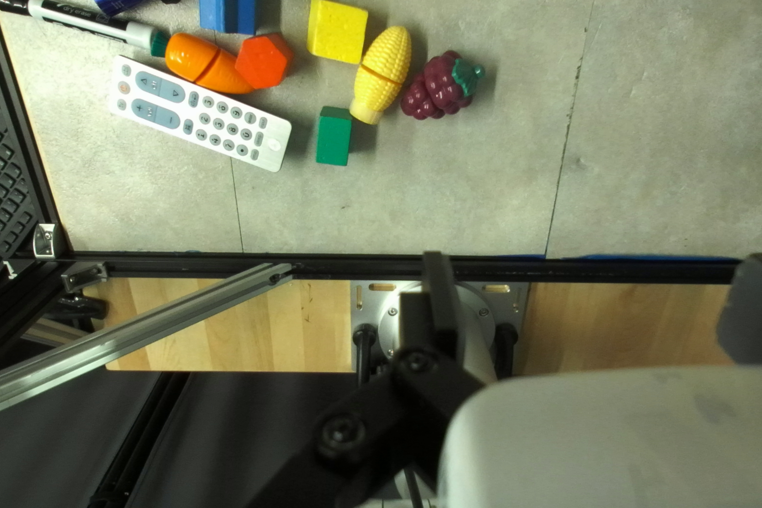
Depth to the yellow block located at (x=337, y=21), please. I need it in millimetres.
About 382 mm from the camera.
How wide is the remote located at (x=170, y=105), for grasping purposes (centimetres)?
Probably around 4.7 cm.
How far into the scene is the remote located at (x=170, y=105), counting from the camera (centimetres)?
The remote located at (x=170, y=105) sits about 41.8 cm away.
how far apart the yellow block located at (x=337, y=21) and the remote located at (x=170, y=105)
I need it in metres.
Roughly 0.155 m in a straight line.
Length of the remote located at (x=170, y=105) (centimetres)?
I make the remote located at (x=170, y=105) about 14.8 cm.
